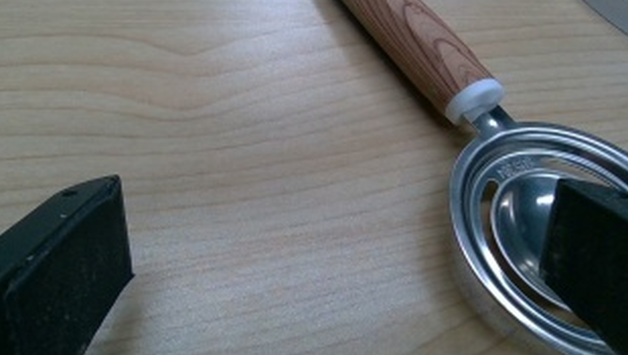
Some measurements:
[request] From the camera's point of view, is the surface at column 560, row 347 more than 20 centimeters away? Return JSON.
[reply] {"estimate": false}
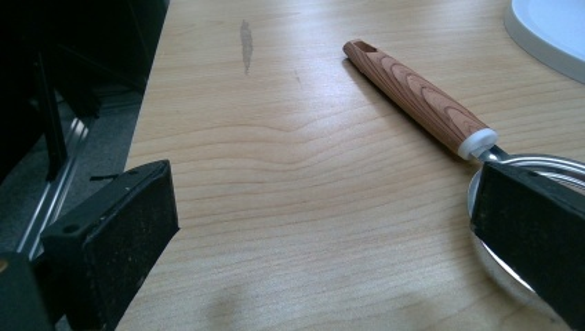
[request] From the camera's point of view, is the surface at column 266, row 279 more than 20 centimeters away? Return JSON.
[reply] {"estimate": false}
